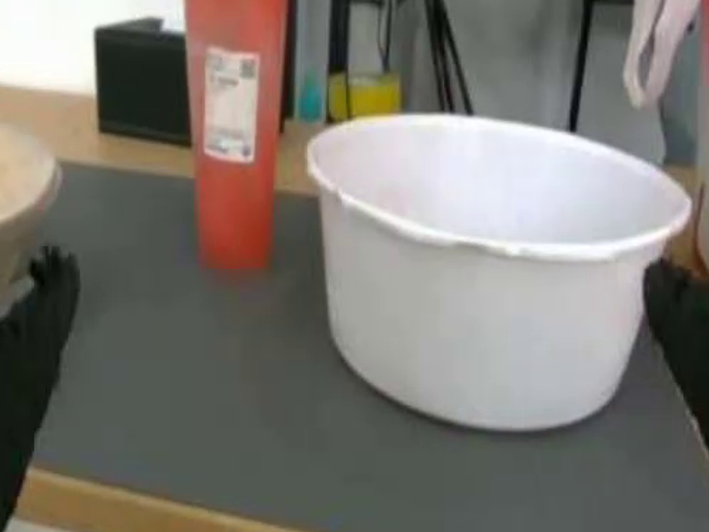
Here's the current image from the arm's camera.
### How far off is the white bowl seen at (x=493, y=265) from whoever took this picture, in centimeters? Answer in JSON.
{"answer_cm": 34.2}

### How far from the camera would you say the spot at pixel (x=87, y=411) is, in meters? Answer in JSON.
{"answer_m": 0.371}

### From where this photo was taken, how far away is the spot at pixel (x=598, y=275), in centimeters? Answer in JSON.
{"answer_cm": 35.4}

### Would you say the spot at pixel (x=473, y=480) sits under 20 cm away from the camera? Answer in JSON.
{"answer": false}

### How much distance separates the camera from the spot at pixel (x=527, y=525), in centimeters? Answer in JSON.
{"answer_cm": 33.9}

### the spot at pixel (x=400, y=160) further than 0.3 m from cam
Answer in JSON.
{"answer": true}

